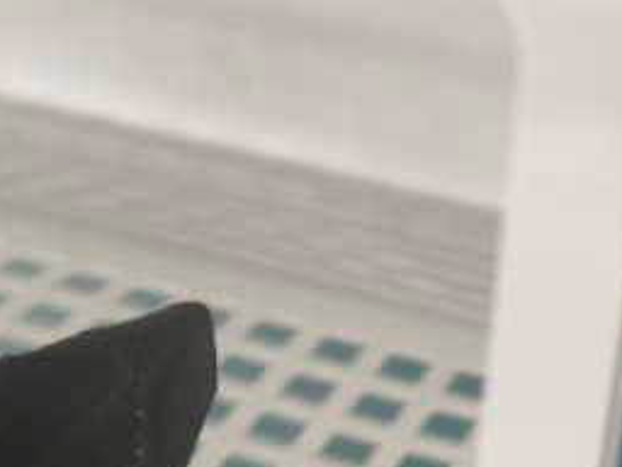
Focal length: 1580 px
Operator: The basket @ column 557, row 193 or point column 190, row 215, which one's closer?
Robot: the basket @ column 557, row 193
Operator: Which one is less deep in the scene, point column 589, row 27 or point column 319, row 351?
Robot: point column 589, row 27
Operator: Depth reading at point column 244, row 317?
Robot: 349 mm
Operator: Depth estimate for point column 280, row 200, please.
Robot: 353 mm
